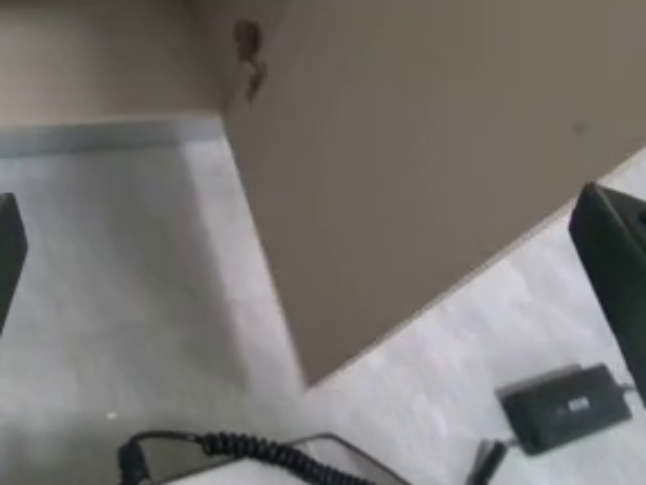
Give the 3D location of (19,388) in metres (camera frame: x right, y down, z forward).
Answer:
(-0.354, 0.171, 0.815)

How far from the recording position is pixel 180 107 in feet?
3.058

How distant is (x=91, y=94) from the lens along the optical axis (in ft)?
2.881

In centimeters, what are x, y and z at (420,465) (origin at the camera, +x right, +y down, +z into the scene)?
(12.4, 29.6, 98.2)

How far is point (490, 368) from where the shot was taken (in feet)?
3.629

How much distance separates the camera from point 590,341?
4.003ft

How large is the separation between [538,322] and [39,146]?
793mm

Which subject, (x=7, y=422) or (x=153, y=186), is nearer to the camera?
(x=7, y=422)

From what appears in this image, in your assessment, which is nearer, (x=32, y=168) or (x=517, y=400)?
(x=32, y=168)

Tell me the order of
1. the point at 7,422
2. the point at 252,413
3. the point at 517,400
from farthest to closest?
the point at 517,400, the point at 252,413, the point at 7,422

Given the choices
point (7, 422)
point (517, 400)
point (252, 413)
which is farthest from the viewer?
point (517, 400)

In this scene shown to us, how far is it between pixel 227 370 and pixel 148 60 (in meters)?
0.417

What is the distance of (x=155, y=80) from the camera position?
0.933 m

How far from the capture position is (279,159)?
0.846 metres

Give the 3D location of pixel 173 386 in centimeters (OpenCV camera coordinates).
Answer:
(-18.9, 18.0, 89.7)

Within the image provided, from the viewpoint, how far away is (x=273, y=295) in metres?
1.016

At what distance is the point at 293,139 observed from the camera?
820mm

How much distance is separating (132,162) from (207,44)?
7.53 inches

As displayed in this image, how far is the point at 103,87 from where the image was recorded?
2.929 ft

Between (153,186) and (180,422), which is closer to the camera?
(180,422)

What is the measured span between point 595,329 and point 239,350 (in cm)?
61.4

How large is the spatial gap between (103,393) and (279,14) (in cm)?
48.8

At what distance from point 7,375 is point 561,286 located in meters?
0.872
